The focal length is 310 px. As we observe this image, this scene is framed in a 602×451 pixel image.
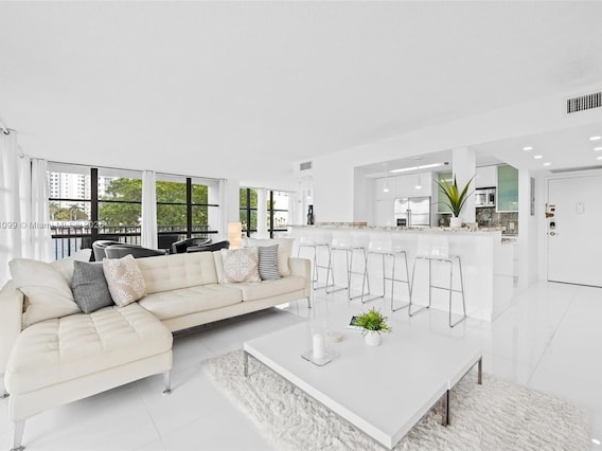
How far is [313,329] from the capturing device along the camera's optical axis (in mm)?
2386

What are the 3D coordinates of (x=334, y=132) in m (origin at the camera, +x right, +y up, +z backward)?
(0.50, 1.38, -4.56)

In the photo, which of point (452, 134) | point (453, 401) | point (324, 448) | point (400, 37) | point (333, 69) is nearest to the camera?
point (324, 448)

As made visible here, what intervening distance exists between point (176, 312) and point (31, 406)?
45.6 inches

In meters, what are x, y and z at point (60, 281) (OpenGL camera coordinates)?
(-1.89, -0.44, -2.45)

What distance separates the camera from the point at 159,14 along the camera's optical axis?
2.02 m

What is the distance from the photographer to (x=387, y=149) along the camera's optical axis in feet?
16.1

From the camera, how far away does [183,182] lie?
9.00 meters

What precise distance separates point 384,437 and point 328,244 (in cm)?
421

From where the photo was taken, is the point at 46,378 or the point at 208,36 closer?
the point at 46,378

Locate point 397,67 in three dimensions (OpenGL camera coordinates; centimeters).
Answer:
(85, 139, -266)

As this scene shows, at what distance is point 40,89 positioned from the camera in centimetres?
317

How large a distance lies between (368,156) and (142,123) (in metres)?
3.47

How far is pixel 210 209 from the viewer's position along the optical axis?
951 centimetres

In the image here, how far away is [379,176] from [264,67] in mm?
4455

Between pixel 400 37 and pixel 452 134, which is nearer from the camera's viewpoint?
pixel 400 37

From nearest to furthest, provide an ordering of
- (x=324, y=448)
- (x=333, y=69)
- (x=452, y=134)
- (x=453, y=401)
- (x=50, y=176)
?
(x=324, y=448) → (x=453, y=401) → (x=333, y=69) → (x=452, y=134) → (x=50, y=176)

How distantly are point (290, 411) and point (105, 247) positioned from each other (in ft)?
14.6

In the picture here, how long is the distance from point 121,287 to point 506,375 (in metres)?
3.16

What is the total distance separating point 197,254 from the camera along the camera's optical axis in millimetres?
3536

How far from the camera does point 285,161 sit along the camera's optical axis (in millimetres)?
6617

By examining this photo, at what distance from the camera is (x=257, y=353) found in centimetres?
203
